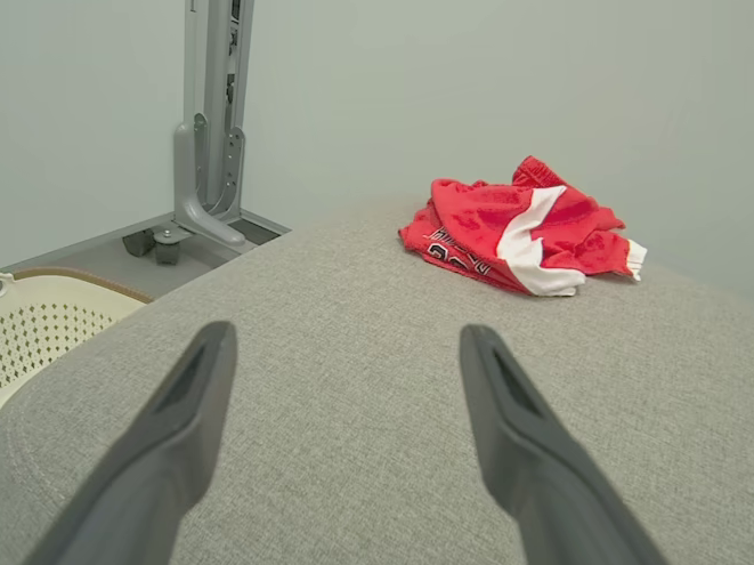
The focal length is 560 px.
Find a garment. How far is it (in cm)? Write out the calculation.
Pixel: (545, 219)
Opposite edges: (432, 191), (640, 267)
Span in pixels = sqrt((640 - 432)^2 + (267 - 191)^2) = 221 px
Real span: about 17.8 cm
Distance from the camera = focal length * real span / span in pixels = 560 * 17.8 / 221 = 45.1 cm
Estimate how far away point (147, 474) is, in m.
0.07
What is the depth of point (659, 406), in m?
0.31
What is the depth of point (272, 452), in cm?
26.1
